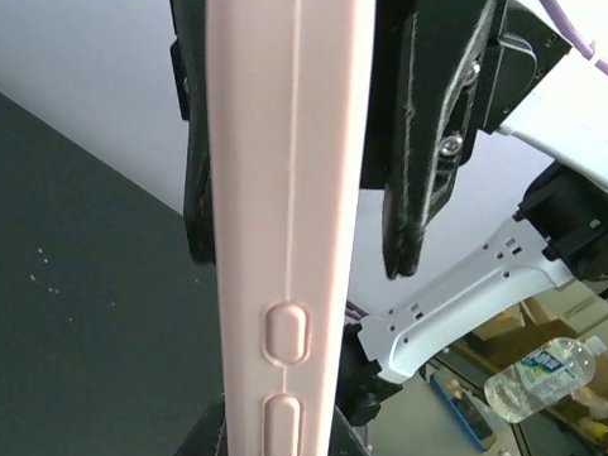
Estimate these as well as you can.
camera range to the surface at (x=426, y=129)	10.5 cm
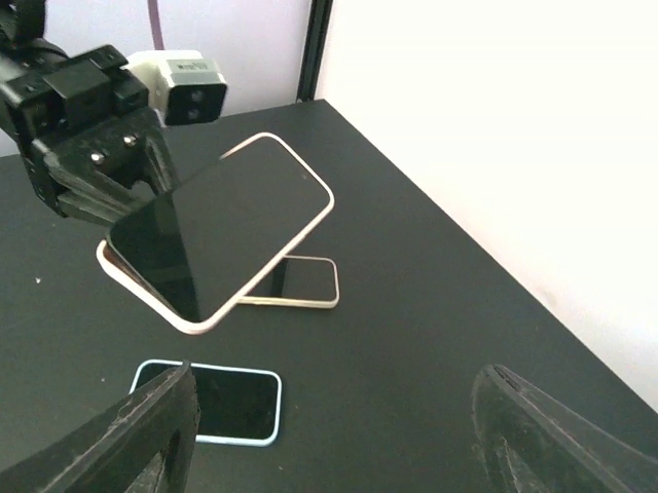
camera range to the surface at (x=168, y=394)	7.8 cm
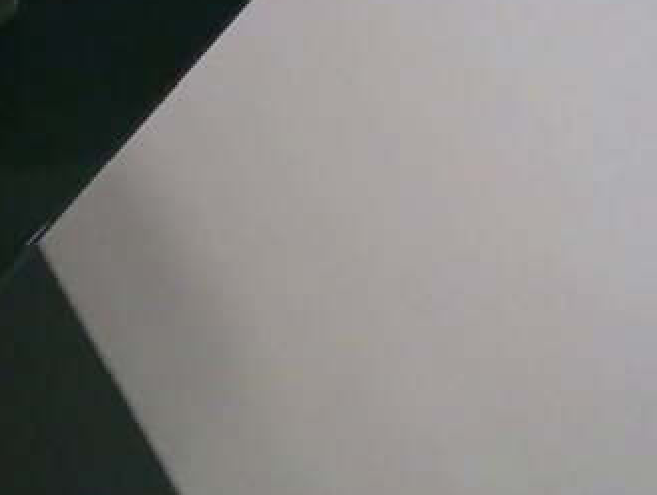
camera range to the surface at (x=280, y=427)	62.9 cm
